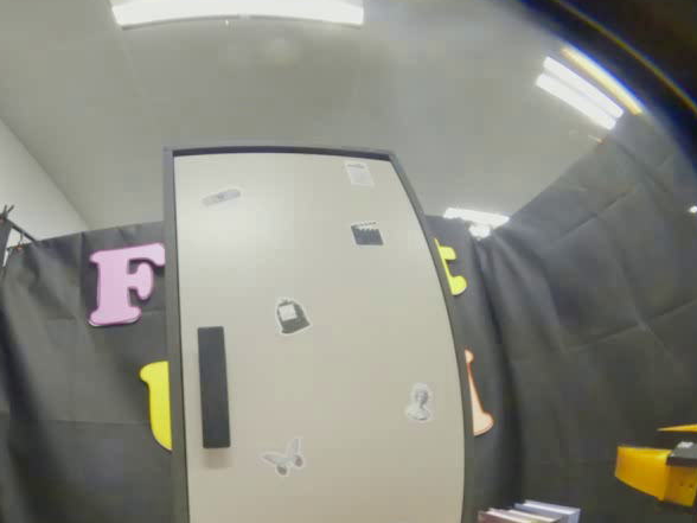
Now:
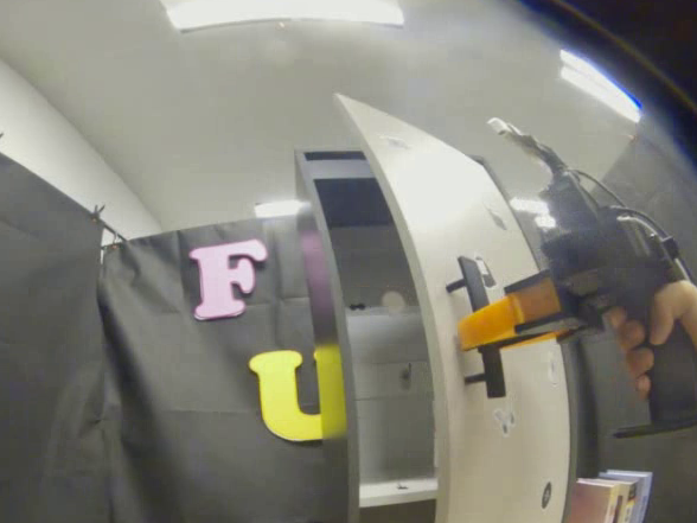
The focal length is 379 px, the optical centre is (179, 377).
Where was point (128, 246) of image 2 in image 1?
[32, 247]
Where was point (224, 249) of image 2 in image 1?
[125, 253]
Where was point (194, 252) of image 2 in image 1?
[95, 255]
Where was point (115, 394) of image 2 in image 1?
[5, 401]
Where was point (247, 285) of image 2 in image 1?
[144, 290]
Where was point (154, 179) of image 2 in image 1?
[86, 181]
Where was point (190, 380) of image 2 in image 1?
[79, 388]
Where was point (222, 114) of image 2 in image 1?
[156, 115]
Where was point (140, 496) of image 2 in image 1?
[28, 506]
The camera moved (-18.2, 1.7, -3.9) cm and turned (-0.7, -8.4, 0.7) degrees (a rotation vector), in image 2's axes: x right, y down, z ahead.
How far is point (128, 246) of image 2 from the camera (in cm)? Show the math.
Same point in image 1: (32, 247)
Lens distortion: too large to triangulate
Depth by eye ≈ 155.9 cm
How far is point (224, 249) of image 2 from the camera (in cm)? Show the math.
Same point in image 1: (125, 253)
Lens distortion: too large to triangulate
Depth by eye ≈ 143.5 cm
